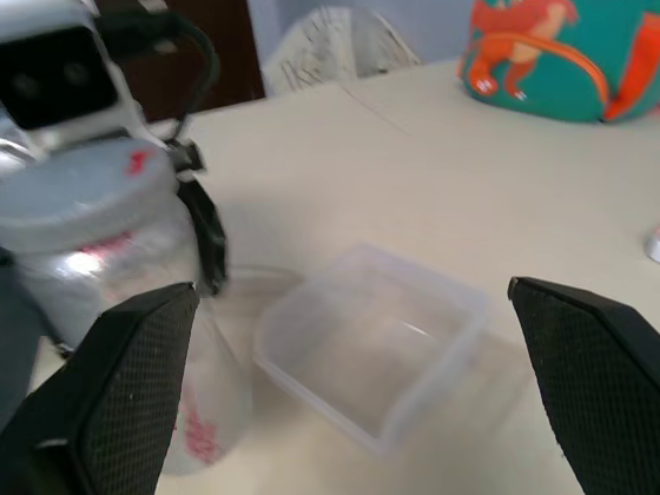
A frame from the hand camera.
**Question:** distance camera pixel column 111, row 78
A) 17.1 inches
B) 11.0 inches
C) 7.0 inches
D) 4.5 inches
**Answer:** C)

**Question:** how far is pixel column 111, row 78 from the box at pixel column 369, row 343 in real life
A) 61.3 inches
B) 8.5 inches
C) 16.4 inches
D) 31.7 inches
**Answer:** B)

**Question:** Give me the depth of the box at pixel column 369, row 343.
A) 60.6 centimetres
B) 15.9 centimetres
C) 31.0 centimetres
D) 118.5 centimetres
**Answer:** C)

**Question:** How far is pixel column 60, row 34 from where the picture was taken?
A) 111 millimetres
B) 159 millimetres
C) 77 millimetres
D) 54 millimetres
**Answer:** B)

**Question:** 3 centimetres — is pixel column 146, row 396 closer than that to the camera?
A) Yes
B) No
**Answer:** B)

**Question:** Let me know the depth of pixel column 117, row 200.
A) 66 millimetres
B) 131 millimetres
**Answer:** B)

